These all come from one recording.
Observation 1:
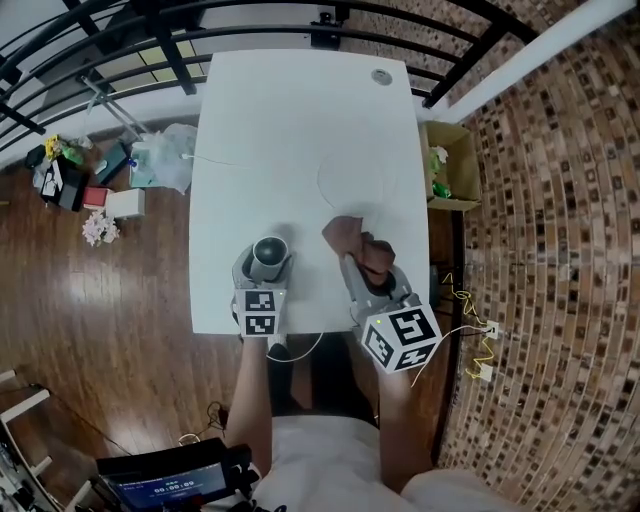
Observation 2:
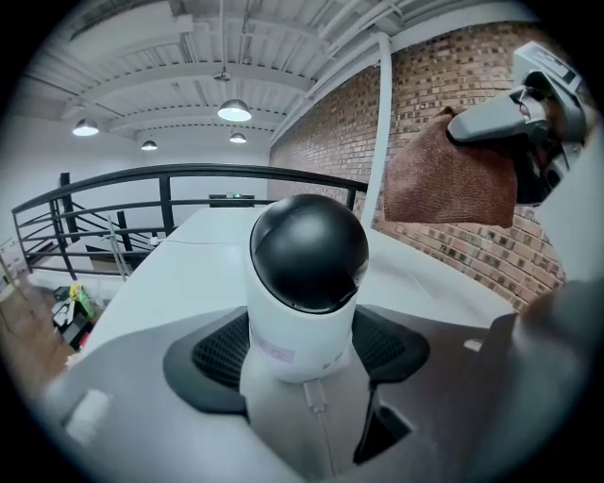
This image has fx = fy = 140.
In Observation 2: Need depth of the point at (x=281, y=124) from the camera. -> 320 cm, roughly.
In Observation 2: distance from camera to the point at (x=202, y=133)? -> Roughly 383 cm.
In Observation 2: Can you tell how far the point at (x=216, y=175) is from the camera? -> 77 cm, roughly.
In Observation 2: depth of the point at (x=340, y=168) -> Somewhere near 157 cm.
